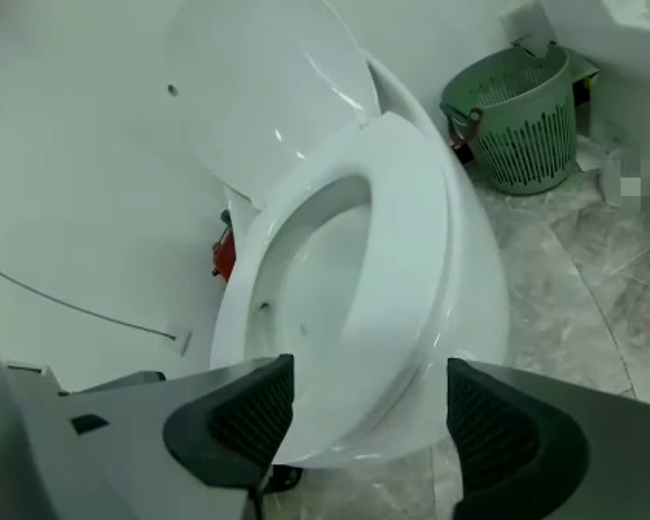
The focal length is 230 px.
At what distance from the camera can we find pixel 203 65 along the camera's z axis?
334 mm

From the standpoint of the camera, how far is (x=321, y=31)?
0.257 meters

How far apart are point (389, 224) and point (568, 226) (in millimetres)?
534

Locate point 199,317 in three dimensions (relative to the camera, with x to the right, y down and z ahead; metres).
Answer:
(-0.454, 0.208, 0.809)

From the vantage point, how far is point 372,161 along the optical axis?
0.259 meters

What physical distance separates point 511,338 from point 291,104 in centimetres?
62.1

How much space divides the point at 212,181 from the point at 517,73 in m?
1.179

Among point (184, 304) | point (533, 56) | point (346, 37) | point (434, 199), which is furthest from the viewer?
point (184, 304)

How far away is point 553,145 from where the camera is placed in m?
0.333

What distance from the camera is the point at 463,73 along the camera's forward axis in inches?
18.94

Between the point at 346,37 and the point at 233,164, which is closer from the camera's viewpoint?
the point at 346,37

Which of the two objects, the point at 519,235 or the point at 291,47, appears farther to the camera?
the point at 519,235

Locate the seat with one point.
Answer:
(422, 233)

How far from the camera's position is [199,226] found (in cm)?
94.3

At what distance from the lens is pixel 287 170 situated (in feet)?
1.419

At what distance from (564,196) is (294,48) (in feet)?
2.254

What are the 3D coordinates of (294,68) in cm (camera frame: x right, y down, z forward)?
(-6.0, -30.7, 31.2)

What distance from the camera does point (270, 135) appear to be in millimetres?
398
